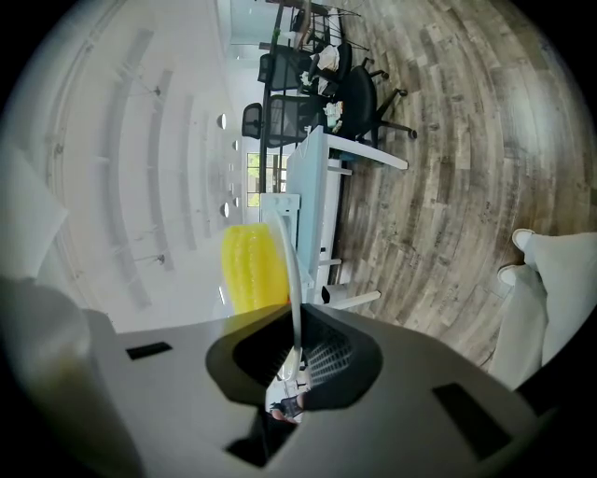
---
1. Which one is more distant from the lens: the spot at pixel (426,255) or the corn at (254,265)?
The spot at pixel (426,255)
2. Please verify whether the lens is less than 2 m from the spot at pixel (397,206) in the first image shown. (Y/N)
Y
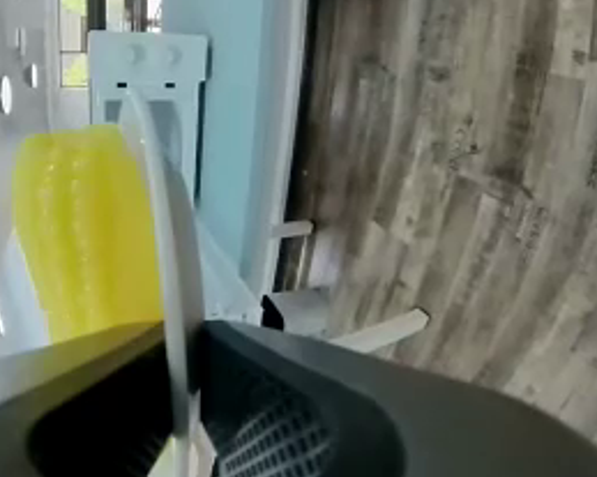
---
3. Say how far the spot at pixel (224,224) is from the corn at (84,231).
About 0.61 m
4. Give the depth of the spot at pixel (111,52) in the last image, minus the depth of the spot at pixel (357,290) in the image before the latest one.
-1.00 m
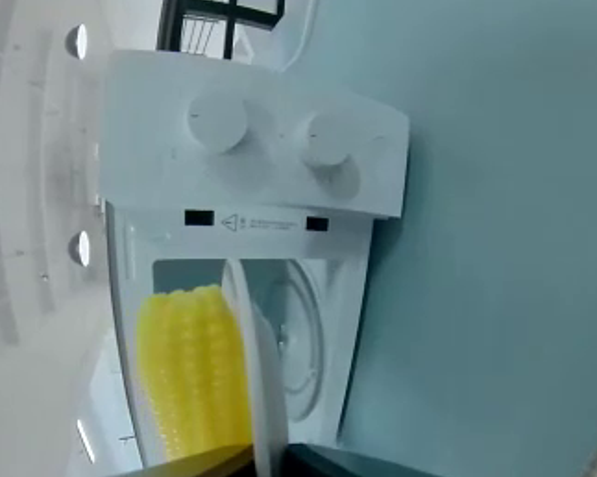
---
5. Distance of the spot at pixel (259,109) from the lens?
About 0.19 m
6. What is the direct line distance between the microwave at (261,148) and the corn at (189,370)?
About 0.15 m
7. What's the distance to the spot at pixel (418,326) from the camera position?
About 0.24 m
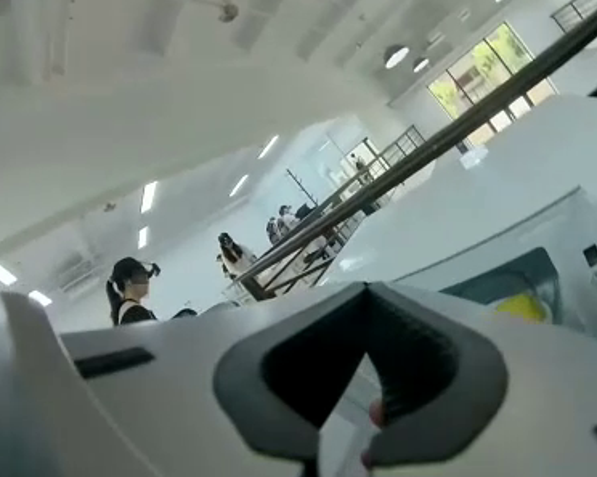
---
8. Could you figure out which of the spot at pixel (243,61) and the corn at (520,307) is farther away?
The spot at pixel (243,61)
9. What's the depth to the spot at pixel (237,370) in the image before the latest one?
About 0.10 m
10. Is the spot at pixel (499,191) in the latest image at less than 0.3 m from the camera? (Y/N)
Y
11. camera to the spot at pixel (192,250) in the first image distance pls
About 4.42 m
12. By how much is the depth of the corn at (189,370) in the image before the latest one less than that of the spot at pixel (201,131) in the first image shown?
3.76 m
